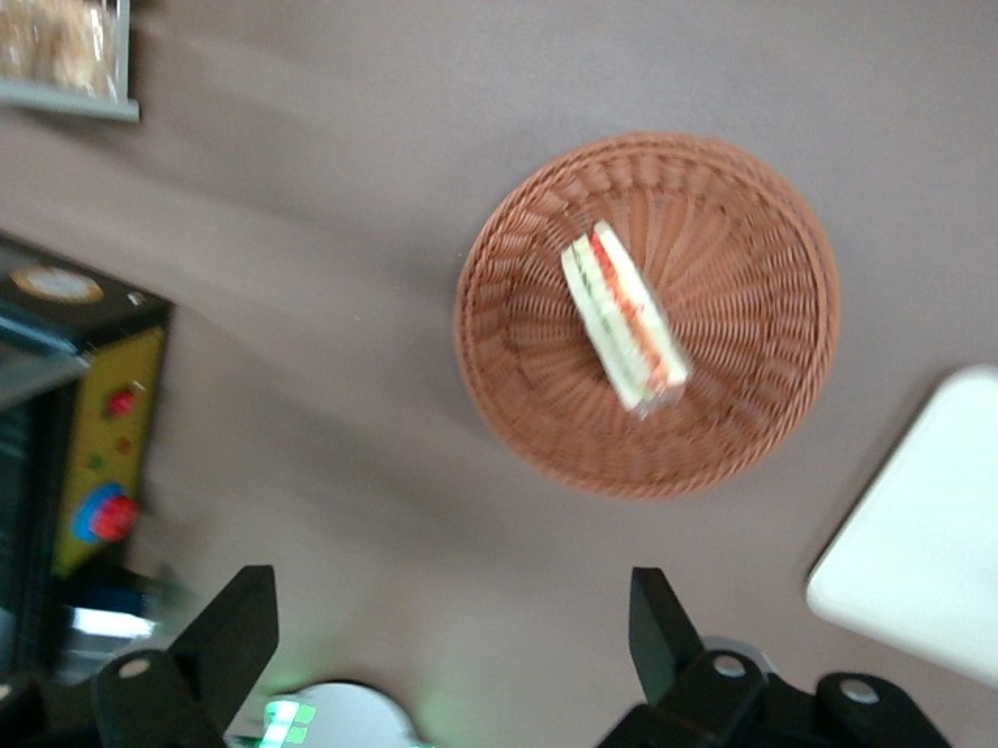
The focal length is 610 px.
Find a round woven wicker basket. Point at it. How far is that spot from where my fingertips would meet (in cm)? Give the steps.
Where the fingertips would meet: pixel (458, 575), depth ≈ 16.3 cm
Round woven wicker basket: pixel (733, 253), depth ≈ 48.3 cm
Forward = object depth − fingertip depth = 48.3 − 16.3 = 32.0 cm
Right of the fingertips ≈ 19.7 cm
Down from the fingertips ≈ -15.6 cm
Total distance = √(forward² + right² + down²) = √(32.0² + 19.7² + (-15.6)²) = 40.7 cm
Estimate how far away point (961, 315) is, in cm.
49.3
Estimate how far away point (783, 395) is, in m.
0.487
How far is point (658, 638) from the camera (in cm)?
11.9
